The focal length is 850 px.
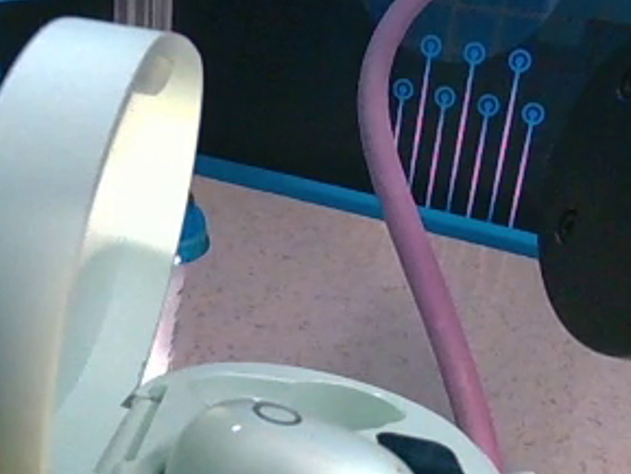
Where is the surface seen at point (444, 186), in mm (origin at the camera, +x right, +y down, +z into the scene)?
(110, -42, 732)

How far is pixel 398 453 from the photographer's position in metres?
0.086

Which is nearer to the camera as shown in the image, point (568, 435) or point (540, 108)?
point (568, 435)

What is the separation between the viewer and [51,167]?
0.066 metres

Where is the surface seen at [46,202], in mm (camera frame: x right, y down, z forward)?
(-21, -3, 66)

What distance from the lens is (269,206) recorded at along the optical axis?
687 mm

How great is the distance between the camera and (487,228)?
0.718 metres

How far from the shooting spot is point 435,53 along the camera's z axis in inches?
27.57

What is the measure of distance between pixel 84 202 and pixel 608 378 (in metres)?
0.461

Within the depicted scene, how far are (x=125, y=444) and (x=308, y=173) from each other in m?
0.716

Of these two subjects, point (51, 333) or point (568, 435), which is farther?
point (568, 435)

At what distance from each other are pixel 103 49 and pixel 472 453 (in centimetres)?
5.4

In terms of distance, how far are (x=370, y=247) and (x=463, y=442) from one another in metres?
0.537

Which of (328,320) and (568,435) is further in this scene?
(328,320)

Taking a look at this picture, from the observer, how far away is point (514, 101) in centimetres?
68.5

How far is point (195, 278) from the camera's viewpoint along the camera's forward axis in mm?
553

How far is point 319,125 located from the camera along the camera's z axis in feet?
2.514
